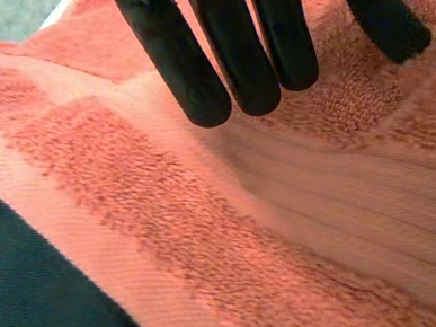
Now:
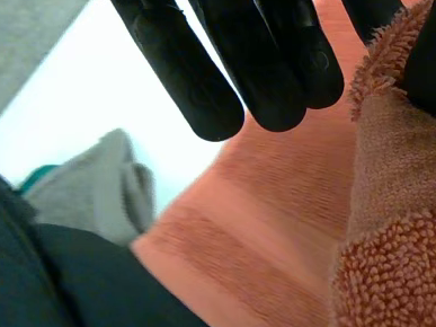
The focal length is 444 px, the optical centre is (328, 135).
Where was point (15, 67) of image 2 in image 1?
[24, 19]
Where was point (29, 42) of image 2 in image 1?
out of view
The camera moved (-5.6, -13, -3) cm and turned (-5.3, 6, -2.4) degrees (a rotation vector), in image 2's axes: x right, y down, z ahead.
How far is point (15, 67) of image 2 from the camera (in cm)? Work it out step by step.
Match in image 1: (24, 19)
Lens distortion: too large to triangulate
Depth by eye ≈ 52.2 cm
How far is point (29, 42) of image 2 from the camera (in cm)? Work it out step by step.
Match in image 1: out of view, so can't triangulate
Depth by eye ≈ 52.5 cm
